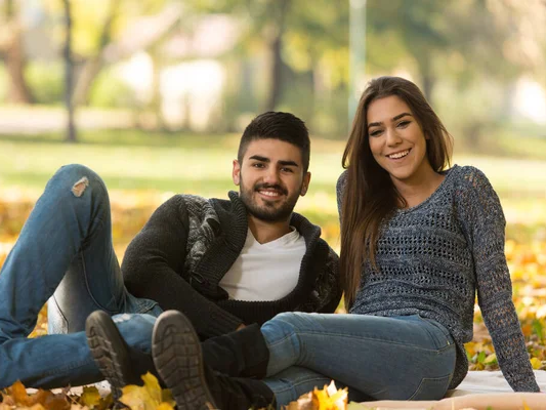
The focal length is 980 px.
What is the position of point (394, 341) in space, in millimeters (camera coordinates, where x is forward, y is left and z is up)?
(3181, -396, -445)

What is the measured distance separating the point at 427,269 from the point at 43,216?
1.33 m

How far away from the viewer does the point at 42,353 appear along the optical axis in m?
2.94

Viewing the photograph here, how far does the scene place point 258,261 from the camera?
3653 millimetres

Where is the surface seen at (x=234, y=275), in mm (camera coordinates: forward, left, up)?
(3630, 144, -260)

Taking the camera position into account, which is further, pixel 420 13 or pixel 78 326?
pixel 420 13

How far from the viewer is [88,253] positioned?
328cm

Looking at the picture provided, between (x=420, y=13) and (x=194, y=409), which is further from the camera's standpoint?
(x=420, y=13)

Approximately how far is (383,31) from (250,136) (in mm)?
21341

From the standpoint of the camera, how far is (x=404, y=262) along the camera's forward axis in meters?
3.50

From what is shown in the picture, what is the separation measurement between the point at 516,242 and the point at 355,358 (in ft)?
24.2

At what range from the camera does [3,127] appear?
23.0 meters

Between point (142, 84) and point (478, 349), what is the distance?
19526 millimetres

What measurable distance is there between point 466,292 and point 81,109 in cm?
2069

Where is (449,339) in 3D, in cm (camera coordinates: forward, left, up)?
(333, -60, -46)

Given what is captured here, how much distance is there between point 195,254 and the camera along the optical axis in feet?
11.6

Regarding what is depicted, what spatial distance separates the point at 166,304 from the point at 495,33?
2210 centimetres

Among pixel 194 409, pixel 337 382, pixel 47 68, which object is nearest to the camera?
pixel 194 409

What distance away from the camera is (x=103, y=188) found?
10.6ft

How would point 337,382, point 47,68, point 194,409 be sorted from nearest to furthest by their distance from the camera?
point 194,409, point 337,382, point 47,68

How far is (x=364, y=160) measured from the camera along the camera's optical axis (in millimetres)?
3775

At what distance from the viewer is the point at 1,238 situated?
916cm

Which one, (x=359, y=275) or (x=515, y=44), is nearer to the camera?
(x=359, y=275)
